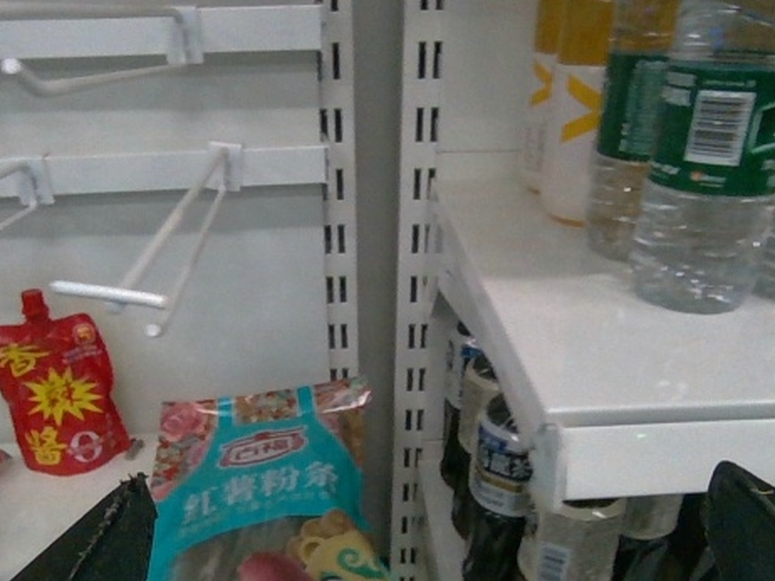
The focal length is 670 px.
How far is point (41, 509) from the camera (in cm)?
57.5
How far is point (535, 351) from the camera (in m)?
0.311
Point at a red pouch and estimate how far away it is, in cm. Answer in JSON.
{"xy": [51, 365], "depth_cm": 57.0}
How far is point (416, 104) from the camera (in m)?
0.542
